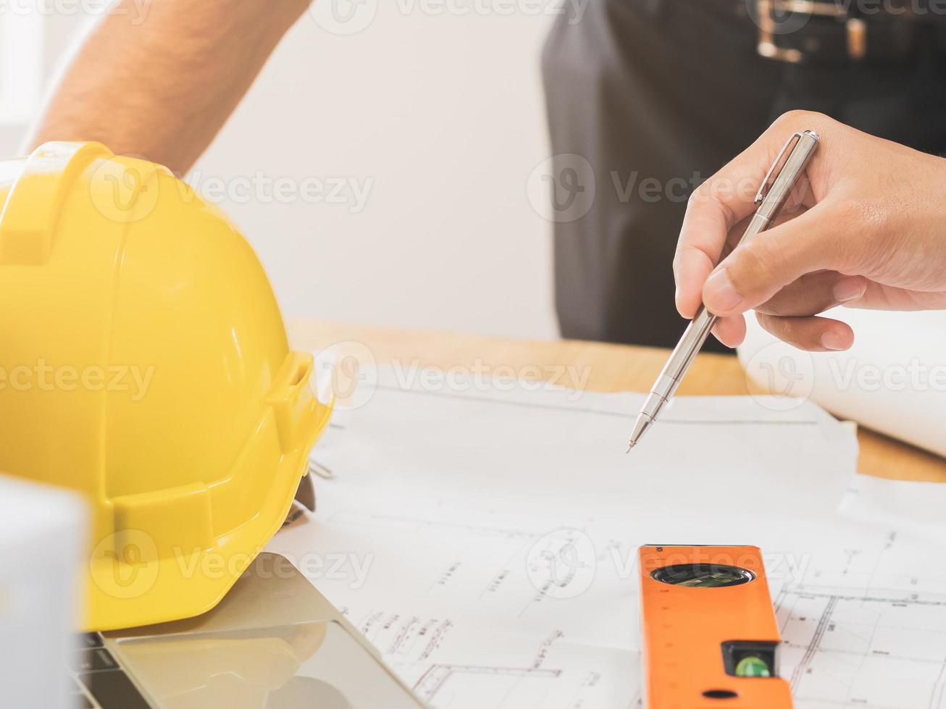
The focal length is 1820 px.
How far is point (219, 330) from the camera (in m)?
0.57
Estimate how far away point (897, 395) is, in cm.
77.5
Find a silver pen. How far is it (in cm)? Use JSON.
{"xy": [702, 321], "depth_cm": 65.3}
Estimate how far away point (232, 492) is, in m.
0.59
